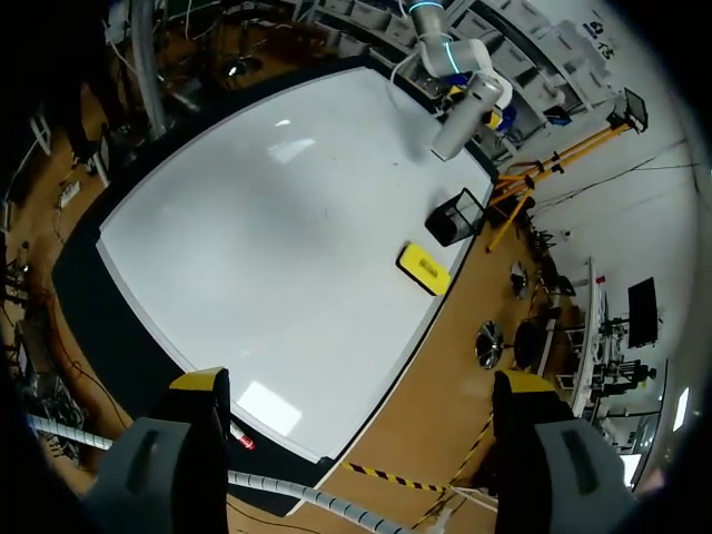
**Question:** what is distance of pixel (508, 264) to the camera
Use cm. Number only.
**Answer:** 187.3

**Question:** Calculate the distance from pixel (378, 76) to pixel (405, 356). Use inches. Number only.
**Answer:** 31.8

